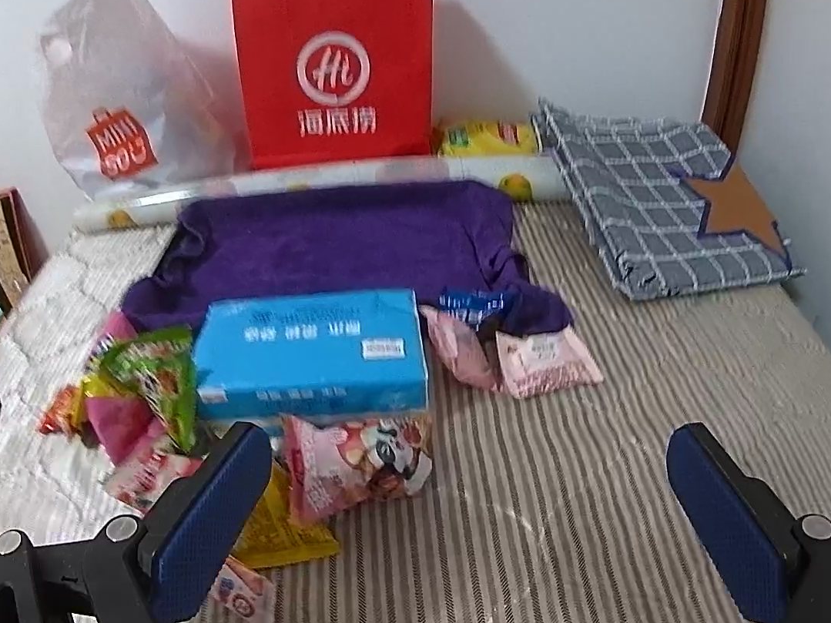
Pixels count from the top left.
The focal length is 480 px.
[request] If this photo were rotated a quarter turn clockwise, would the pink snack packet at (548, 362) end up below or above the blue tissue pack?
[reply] Below.
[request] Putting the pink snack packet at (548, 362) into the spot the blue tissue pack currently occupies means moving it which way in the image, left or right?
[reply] Left.
